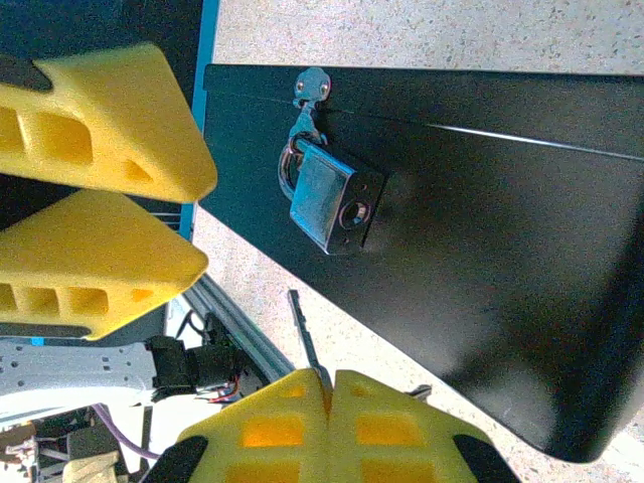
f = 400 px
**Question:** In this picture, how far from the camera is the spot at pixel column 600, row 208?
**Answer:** Somewhere near 0.083 m.

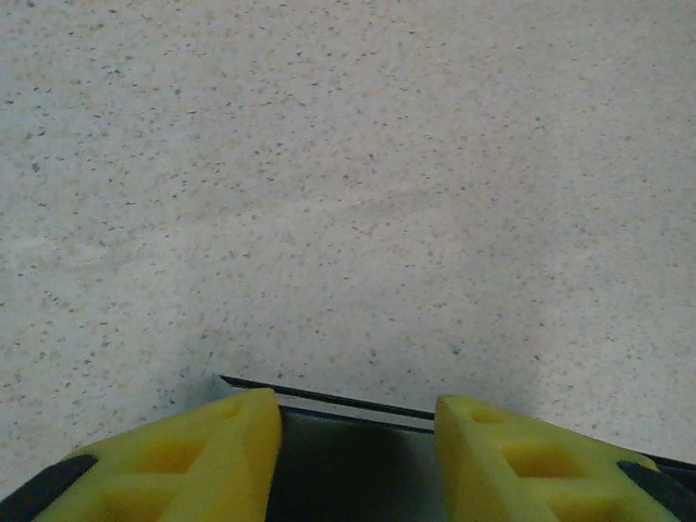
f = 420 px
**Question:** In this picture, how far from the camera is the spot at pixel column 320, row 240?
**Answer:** Somewhere near 0.289 m.

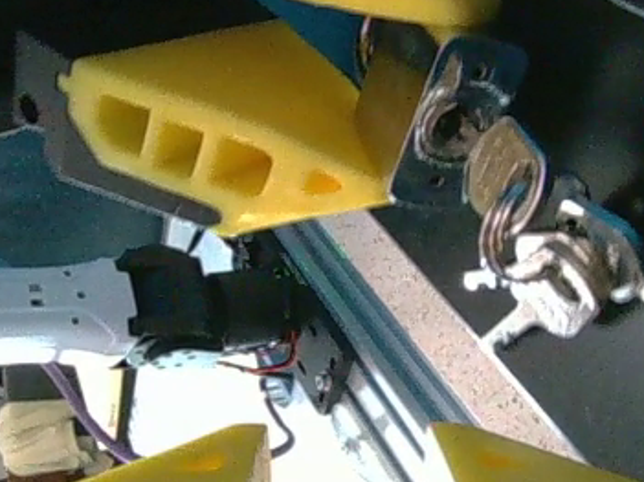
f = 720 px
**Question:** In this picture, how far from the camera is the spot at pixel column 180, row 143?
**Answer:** Somewhere near 0.132 m.

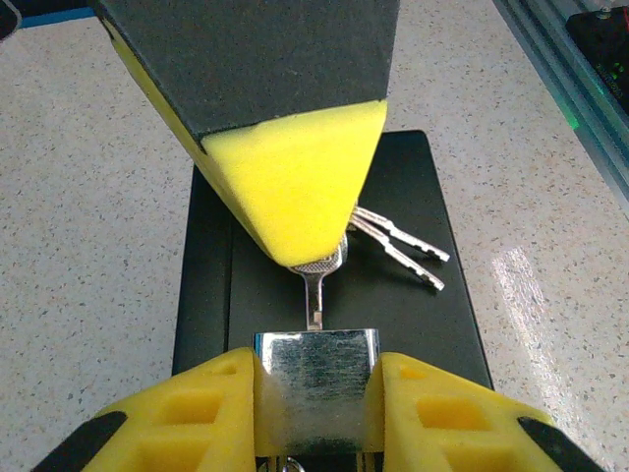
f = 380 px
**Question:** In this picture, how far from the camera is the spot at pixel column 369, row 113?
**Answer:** Somewhere near 0.071 m.

